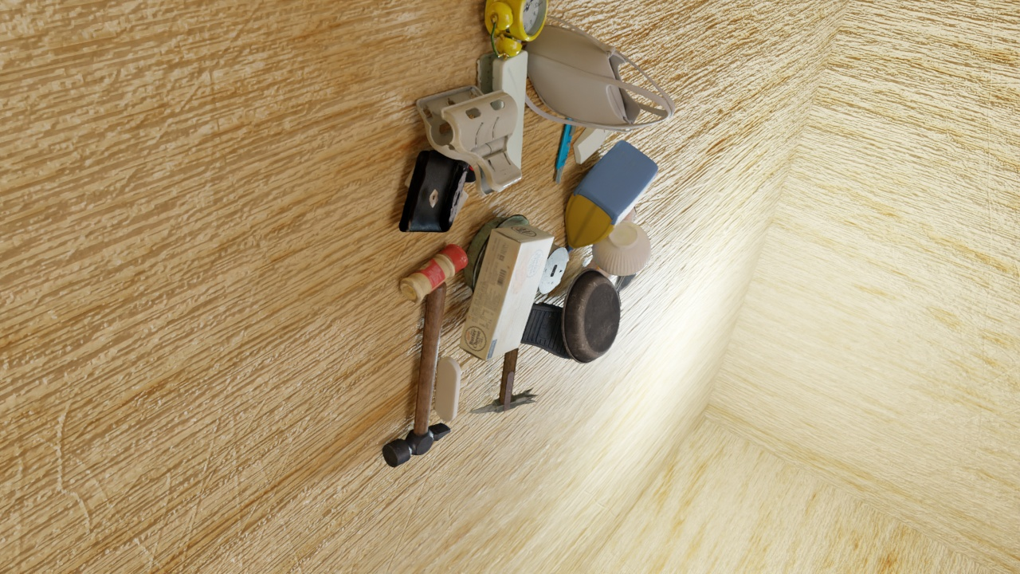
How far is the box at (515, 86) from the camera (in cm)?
103.6
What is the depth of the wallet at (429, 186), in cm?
96.5
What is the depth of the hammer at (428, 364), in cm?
116.3
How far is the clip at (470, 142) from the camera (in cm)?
92.4
